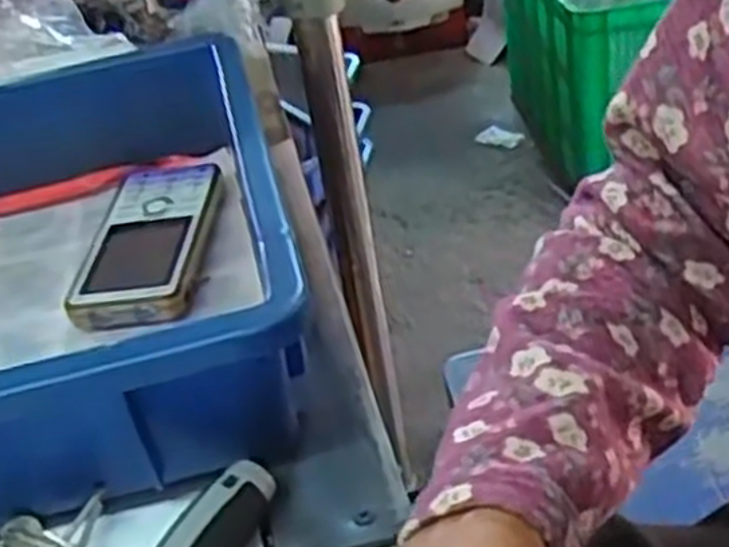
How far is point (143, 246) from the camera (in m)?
0.493
